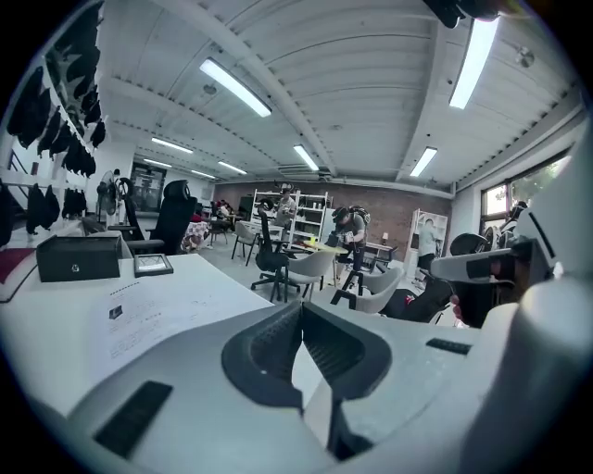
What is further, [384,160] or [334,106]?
[384,160]

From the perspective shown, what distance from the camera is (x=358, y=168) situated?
12.075 ft

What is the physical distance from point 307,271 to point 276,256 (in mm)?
533

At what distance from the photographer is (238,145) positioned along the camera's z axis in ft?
10.90

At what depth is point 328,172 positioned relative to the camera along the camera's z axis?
4.17 m

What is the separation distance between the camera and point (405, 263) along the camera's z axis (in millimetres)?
3378

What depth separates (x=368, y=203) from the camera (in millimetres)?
3987

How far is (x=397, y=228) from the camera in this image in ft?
12.00

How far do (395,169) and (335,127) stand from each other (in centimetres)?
197.6

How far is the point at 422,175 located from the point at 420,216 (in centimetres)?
113.1

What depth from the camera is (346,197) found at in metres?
4.23

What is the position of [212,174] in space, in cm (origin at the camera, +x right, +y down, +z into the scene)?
(-317.7, -221.5, 447.3)

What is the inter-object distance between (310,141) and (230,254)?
294.8cm

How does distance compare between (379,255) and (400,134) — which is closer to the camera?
(400,134)

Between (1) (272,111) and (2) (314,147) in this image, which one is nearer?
(1) (272,111)

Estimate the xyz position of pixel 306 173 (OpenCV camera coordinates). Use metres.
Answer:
(0.249, -2.003, 4.387)

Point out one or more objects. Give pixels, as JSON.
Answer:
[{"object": "book", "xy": [149, 319]}]

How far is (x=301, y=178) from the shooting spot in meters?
4.62
